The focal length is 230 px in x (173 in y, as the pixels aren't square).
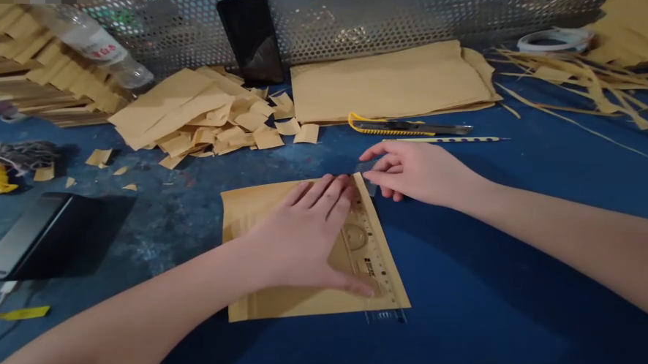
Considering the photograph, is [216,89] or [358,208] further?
[216,89]

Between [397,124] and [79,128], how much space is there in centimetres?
58.5

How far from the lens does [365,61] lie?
426 mm

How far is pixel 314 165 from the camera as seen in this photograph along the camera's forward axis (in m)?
0.328

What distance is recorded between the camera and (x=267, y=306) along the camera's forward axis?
0.809 feet

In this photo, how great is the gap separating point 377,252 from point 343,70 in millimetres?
402

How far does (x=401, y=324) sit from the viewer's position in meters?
0.235

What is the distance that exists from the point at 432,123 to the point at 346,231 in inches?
9.19

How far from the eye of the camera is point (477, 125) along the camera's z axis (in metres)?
0.350

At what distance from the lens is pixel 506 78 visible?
390mm

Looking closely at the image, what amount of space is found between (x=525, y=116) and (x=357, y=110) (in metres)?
0.231

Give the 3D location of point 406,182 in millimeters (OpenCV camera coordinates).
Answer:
(86, -1, 263)

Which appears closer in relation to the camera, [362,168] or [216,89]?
[362,168]

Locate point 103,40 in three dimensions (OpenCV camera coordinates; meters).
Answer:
(-0.326, -0.277, 0.287)

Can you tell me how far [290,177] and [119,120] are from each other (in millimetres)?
320

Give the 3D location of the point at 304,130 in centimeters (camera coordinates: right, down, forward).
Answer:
(-3.2, -10.5, 35.0)

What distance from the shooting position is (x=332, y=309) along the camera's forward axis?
241mm

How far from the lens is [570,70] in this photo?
1.254 feet

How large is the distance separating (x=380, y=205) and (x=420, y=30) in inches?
16.76

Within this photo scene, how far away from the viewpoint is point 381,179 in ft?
0.897

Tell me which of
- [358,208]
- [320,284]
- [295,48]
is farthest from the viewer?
[295,48]

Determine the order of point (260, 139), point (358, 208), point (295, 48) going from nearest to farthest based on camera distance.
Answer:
point (358, 208)
point (260, 139)
point (295, 48)

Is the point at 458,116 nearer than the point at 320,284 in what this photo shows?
No
